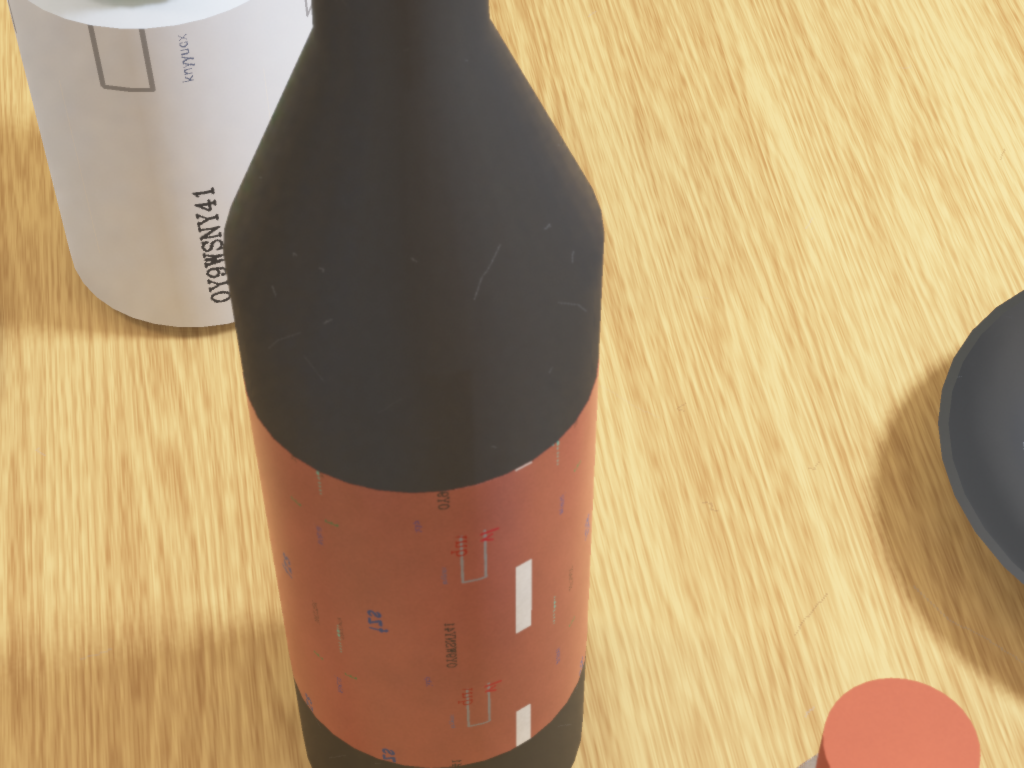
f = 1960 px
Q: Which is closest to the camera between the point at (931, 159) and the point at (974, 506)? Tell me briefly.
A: The point at (974, 506) is nearer the lens.
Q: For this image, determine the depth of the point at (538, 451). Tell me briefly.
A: Estimated at 15.7 in.
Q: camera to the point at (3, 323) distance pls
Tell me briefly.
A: About 24.7 in.
